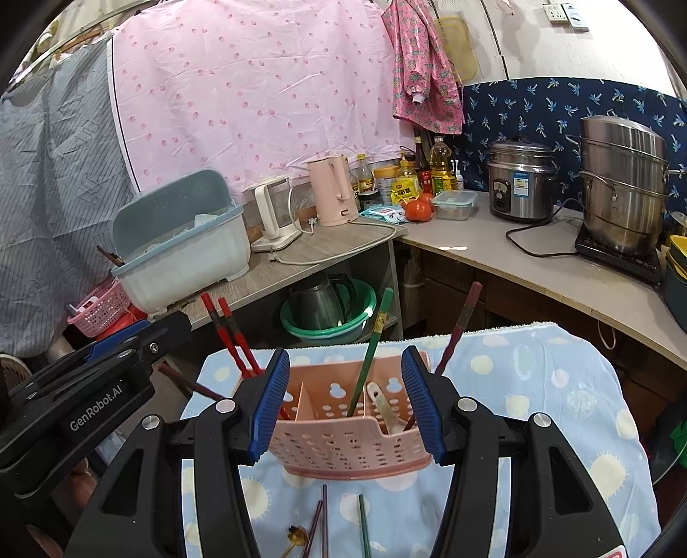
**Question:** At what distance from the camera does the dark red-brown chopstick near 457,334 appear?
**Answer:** 20.8 cm

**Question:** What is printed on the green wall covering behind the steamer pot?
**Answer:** It's dark blue, not green, with a small light leaf- or bird-like print.

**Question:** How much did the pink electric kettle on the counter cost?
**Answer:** I can't tell the kettle's price from this photo.

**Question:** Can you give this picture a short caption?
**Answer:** A robot gripper reaches toward a pink utensil holder on a patterned cloth in a cluttered kitchen.

